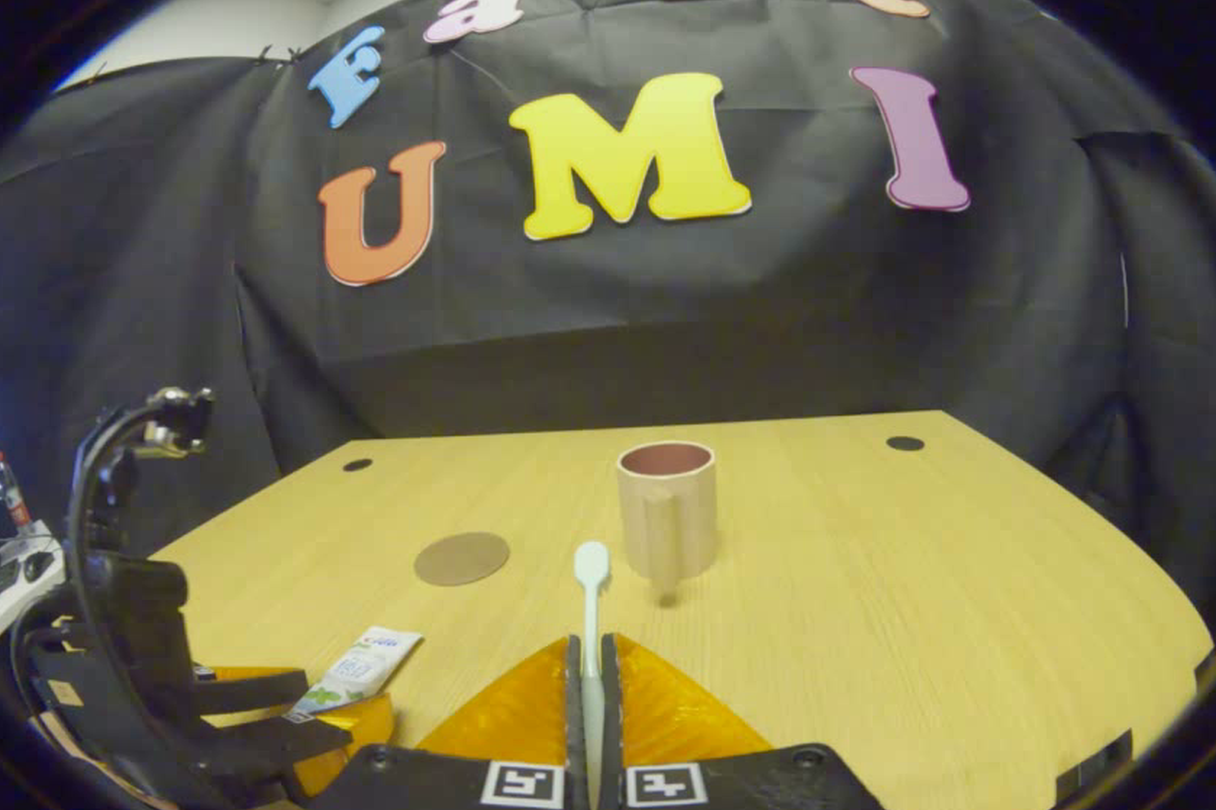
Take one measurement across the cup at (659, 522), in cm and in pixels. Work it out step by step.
Real span ≈ 6.9 cm
Edge pixels: (623, 522), (716, 522)
Apparent span = 716 - 623 = 93 px
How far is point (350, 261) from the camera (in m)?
0.76
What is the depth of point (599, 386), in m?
0.72
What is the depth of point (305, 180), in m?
0.72
